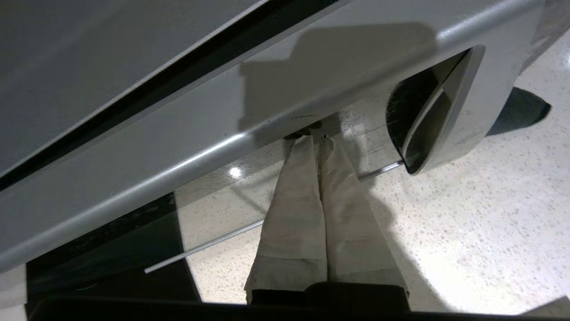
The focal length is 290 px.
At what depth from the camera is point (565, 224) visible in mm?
281

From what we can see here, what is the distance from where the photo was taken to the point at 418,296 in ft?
1.017

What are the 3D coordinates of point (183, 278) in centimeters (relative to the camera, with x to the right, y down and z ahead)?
(-14.1, 16.1, 38.9)

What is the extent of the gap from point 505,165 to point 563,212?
0.067 m

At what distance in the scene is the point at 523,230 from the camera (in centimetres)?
29.0

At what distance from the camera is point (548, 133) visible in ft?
0.982

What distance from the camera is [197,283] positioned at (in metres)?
0.384

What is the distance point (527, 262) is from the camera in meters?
0.284

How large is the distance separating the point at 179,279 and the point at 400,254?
0.954 ft

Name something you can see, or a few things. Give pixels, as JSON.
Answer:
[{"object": "curved handle", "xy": [459, 101]}]

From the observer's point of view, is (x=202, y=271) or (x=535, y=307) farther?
(x=202, y=271)

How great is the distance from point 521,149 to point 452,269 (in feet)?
0.491

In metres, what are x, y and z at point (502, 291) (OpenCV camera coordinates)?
(0.220, 0.133, 0.285)

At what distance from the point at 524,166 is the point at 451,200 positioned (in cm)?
8.2

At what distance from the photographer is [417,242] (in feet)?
1.038

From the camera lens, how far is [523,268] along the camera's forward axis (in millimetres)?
284
